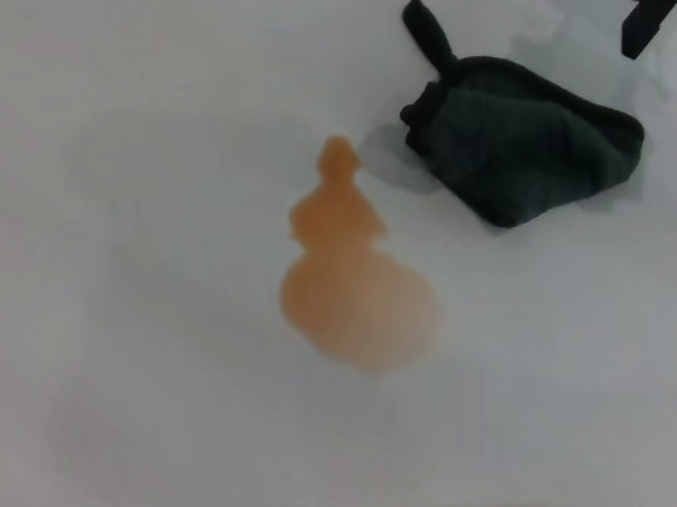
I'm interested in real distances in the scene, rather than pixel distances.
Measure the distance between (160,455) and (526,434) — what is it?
0.14 meters

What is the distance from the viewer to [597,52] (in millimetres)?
450

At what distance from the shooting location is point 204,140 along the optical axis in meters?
0.33

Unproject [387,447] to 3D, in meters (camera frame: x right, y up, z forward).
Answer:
(0.017, -0.069, 0.281)

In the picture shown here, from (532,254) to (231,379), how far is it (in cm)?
15.2

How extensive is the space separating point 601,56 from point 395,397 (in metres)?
0.26

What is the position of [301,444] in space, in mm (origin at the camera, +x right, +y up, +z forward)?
(-13, -66, 271)

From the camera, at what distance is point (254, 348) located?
285mm

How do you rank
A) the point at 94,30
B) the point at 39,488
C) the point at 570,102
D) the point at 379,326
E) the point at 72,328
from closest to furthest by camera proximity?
the point at 39,488 < the point at 72,328 < the point at 379,326 < the point at 94,30 < the point at 570,102

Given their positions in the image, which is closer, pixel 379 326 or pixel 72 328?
pixel 72 328

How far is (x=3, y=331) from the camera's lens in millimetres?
259

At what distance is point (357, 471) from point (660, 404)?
0.14 meters

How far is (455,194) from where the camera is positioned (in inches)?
14.02

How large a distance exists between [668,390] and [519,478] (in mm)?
89

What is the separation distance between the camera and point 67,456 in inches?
9.62

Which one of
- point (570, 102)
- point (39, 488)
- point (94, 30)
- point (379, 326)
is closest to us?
point (39, 488)

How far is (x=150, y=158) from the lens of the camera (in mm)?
315

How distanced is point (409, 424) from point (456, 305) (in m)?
0.06

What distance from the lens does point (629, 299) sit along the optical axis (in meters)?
0.36

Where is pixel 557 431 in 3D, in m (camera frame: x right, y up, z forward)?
(0.084, -0.069, 0.308)

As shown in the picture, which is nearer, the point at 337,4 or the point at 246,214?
the point at 246,214

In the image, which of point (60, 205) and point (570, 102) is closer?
point (60, 205)

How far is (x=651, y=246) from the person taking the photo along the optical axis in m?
0.38
